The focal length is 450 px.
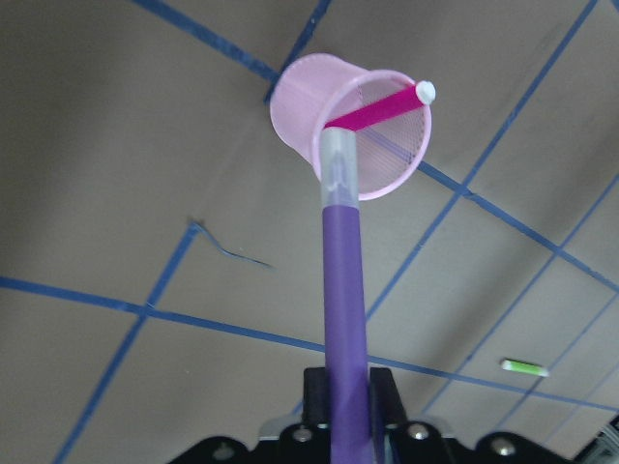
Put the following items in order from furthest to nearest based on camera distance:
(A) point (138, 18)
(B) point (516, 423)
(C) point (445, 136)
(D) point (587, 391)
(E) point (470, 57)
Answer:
(D) point (587, 391)
(B) point (516, 423)
(C) point (445, 136)
(E) point (470, 57)
(A) point (138, 18)

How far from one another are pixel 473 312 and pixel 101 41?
52.6cm

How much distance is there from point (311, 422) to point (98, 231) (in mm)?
300

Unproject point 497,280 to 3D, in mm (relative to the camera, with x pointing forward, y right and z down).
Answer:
(590, 236, 63)

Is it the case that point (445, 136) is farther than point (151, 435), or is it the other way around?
point (151, 435)

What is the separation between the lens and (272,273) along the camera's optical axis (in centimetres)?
44.0

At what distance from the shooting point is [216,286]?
1.396ft

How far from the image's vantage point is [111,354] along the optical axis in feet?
1.375

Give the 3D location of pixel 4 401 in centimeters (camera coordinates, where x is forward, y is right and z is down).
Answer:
(40.2, -28.0, 15.2)

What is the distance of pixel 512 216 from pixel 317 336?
26.8 cm

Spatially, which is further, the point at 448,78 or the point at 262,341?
the point at 262,341

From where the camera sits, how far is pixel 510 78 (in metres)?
0.425

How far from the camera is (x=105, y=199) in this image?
34.8cm

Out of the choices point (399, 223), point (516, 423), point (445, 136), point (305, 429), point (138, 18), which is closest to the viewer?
point (305, 429)

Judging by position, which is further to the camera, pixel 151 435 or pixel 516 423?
pixel 516 423

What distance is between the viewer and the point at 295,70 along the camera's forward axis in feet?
1.051

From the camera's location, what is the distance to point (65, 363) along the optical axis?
0.405m

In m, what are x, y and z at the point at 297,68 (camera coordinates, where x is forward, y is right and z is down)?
(0.320, -0.014, -0.116)

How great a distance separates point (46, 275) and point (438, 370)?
0.515 meters

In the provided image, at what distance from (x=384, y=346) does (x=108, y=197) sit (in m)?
0.373

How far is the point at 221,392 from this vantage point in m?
0.503

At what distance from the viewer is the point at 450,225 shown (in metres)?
0.500

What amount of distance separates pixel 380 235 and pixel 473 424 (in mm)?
517
